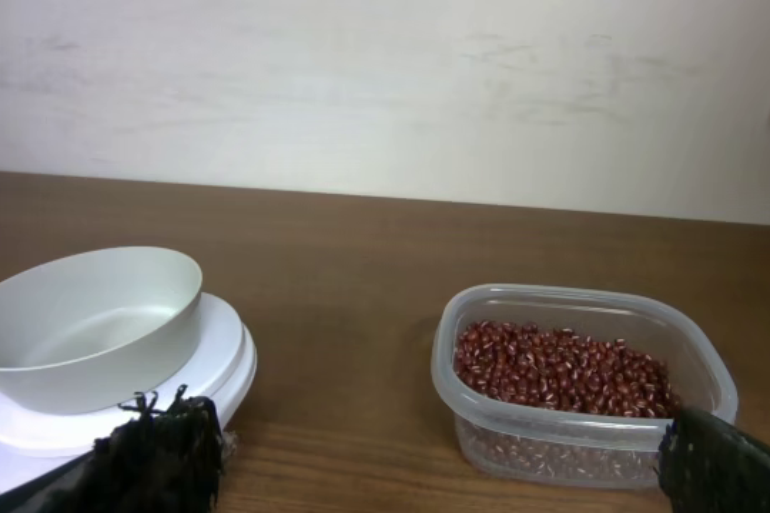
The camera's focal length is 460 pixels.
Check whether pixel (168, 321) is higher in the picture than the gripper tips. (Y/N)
Y

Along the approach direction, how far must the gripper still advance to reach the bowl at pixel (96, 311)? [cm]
20 cm

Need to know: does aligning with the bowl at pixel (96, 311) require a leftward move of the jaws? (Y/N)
Y

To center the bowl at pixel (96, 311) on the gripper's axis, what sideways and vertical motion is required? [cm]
24 cm left, then 9 cm down

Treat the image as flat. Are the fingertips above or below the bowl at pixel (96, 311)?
below

